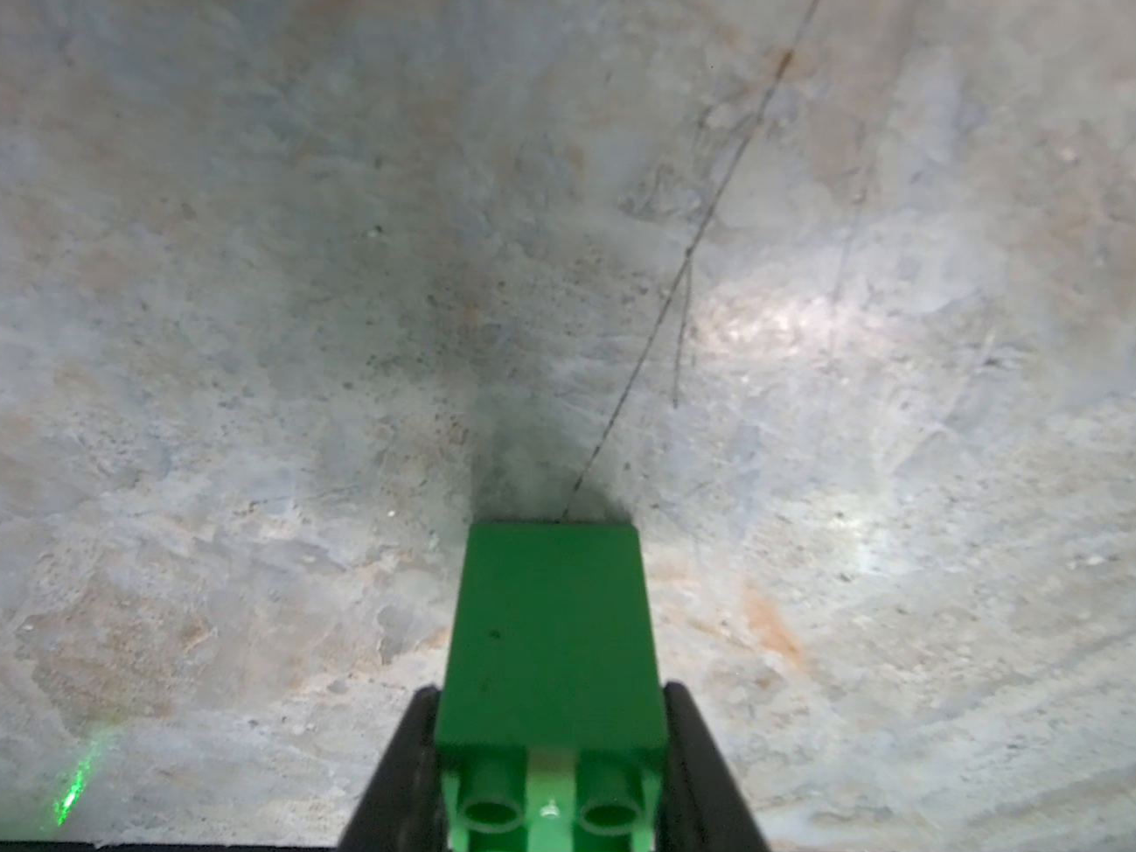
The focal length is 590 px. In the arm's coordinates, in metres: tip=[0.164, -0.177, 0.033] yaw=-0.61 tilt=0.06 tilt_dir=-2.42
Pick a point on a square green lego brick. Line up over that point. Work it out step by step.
Square green lego brick: pixel (552, 639)
Going straight down, the gripper lands at: (551, 708)
Offset right in the image ≈ 0.000 m
Offset up in the image ≈ 0.012 m
Image right, in the arm's axes = (cos(yaw), sin(yaw)) = (cos(-0.61), sin(-0.61)) = (0.820, -0.573)
Image up, in the arm's axes = (-sin(yaw), cos(yaw)) = (0.573, 0.820)
Move = offset right × image right + offset up × image up = 0.000 × (0.820, -0.573) + 0.012 × (0.573, 0.820) = (0.007, 0.010) m
Goal = tip + move = (0.164, -0.177) + (0.007, 0.010) = (0.171, -0.167) m
Distance to move = √(0.007² + 0.010²) = 0.012 m
Lined up before the move (within 0.02 m)? 0.012 < 0.02, so yes
